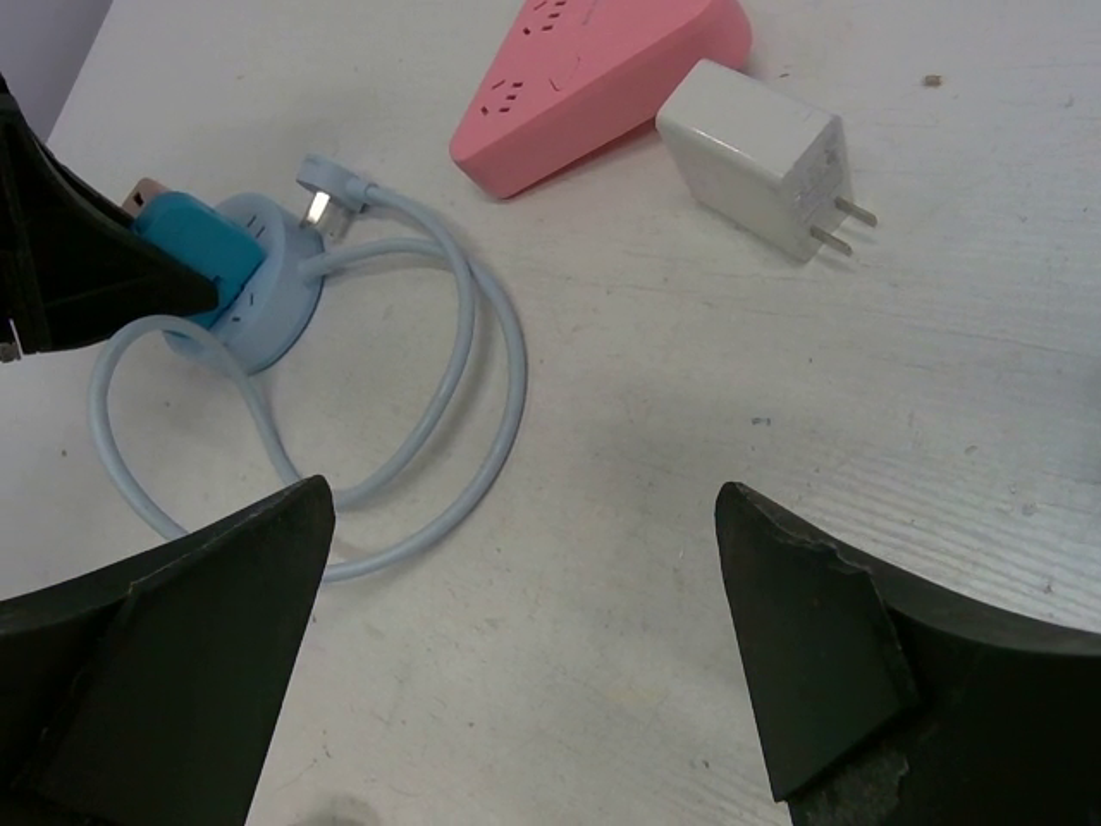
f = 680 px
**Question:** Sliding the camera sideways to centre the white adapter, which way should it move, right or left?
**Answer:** Right

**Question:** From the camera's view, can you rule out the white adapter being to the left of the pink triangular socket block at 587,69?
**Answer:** Yes

